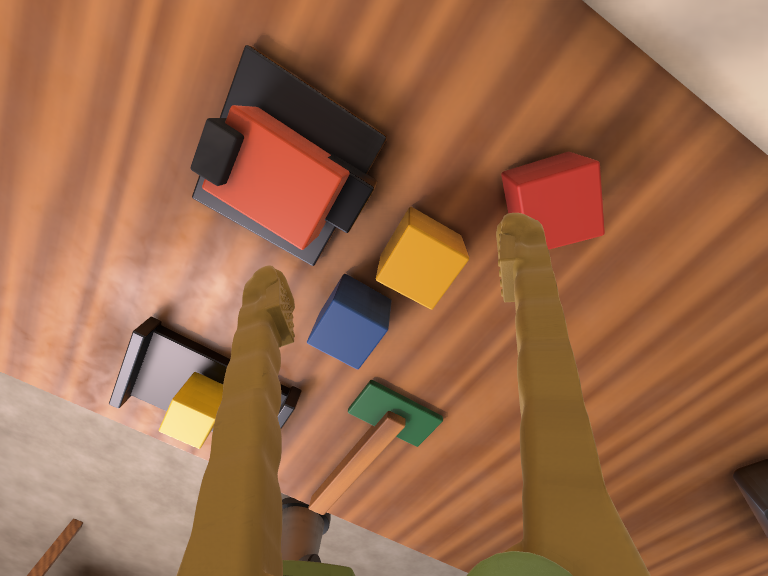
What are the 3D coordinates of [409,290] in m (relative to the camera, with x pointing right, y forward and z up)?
(0.019, 0.273, -0.002)

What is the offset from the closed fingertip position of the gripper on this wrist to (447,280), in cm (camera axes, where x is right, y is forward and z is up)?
(4.3, 9.4, -0.6)

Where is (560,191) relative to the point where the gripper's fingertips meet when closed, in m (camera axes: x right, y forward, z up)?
(0.109, 0.061, 0.050)

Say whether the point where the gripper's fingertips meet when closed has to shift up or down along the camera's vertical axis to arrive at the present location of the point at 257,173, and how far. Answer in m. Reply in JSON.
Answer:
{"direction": "up", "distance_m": 0.063}

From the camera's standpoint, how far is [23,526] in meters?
2.22

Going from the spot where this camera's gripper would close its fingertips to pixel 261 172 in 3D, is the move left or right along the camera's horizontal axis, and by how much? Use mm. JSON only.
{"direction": "left", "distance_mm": 83}

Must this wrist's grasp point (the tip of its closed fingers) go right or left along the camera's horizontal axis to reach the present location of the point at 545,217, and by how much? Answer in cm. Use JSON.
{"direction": "right", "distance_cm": 10.3}

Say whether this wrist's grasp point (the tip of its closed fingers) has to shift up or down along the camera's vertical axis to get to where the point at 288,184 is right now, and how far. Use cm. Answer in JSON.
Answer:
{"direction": "up", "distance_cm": 5.6}

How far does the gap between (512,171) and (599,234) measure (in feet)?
0.24

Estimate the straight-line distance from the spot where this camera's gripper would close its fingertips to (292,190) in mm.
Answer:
107

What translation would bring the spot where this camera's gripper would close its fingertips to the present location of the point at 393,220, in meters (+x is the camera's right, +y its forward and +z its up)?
(0.005, 0.128, 0.044)

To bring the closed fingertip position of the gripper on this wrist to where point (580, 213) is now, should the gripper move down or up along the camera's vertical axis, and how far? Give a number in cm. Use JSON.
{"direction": "up", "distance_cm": 3.7}

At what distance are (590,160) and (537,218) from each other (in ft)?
0.15

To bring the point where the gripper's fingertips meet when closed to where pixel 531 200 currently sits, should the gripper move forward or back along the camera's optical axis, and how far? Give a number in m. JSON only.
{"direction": "forward", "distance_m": 0.065}

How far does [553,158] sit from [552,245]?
0.214 ft

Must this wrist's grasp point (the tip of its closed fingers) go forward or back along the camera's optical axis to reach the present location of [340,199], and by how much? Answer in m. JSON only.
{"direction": "forward", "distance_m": 0.088}

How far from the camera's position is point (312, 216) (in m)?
0.25

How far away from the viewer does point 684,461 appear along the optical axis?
15.74 inches

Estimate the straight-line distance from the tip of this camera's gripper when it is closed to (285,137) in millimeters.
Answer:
122

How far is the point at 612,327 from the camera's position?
33.2 cm
